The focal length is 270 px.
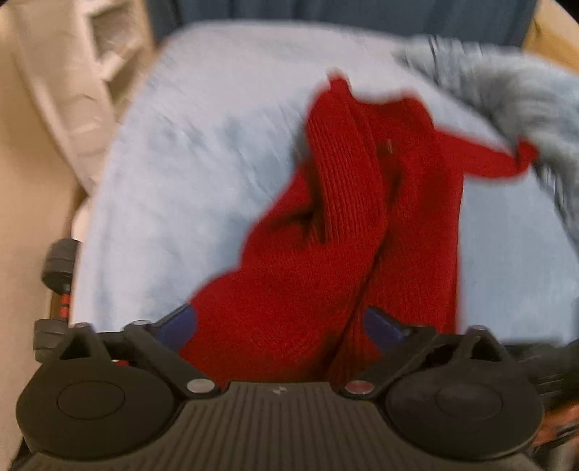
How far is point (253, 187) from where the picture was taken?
32.4cm

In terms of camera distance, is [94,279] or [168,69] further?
[168,69]

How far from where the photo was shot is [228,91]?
45.9cm

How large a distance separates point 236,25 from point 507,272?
1.096 meters

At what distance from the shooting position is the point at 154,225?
11.15 inches

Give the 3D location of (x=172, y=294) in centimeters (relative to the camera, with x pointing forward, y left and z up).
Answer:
(24.4, 10.8, -5.0)

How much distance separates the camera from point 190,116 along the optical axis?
40.0 cm

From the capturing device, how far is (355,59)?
644 mm

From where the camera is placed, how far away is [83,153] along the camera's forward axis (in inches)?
28.29

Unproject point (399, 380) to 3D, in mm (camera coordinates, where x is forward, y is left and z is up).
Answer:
(62, -32, -38)

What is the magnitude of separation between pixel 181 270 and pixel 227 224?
7.2 centimetres

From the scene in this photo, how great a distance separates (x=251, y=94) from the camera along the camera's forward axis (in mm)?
457

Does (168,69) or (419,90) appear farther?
(419,90)

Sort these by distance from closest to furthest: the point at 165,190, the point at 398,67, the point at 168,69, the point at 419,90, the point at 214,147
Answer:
the point at 165,190 → the point at 214,147 → the point at 168,69 → the point at 419,90 → the point at 398,67

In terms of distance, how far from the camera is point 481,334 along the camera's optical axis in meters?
0.077

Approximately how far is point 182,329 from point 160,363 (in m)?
0.056

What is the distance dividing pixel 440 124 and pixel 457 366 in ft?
2.038
